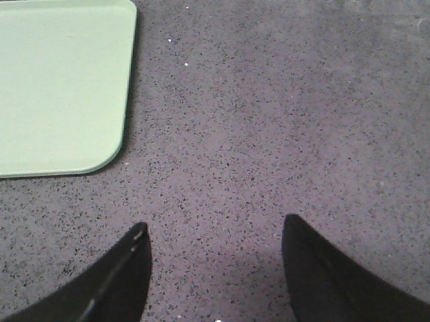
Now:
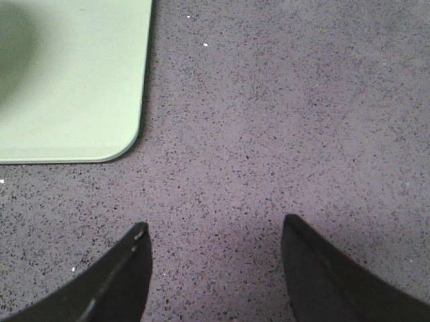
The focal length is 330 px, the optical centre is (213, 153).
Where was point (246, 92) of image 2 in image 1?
[225, 105]
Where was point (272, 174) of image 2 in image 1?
[252, 179]
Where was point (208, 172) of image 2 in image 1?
[190, 179]
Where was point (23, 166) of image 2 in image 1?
[7, 180]
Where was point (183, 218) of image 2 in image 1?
[165, 224]
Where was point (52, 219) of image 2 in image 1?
[35, 231]
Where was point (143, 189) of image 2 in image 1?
[126, 198]
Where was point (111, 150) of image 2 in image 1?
[95, 161]
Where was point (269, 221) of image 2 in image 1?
[251, 223]
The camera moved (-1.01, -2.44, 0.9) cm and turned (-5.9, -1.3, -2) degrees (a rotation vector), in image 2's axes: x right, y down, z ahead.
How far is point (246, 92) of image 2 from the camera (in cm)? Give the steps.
Same point in image 1: (225, 105)
Lens distortion: small
Without the rotation = (225, 105) rotated by (5.9, 1.3, 2) degrees = (235, 70)
Shift in y = 70 - 92 = -22 px
Pixels from centre = 70 - 153 = -83 px
Depth = (focal length * move down - pixels from centre * move ahead) / shift = (330 * (-2.44) - (-83) * 0.9) / (-22) = (-805.2 - (-74.7)) / (-22) = -730.5 / (-22) = 33.2 cm
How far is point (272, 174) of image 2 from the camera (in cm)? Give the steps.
Same point in image 1: (252, 179)
Lens distortion: small
Without the rotation = (252, 179) rotated by (5.9, 1.3, 2) degrees = (259, 146)
Shift in y = 146 - 174 = -28 px
Pixels from centre = 146 - 153 = -7 px
Depth = (focal length * move down - pixels from centre * move ahead) / shift = (330 * (-2.44) - (-7) * 0.9) / (-28) = (-805.2 - (-6.3)) / (-28) = -798.9 / (-28) = 28.5 cm
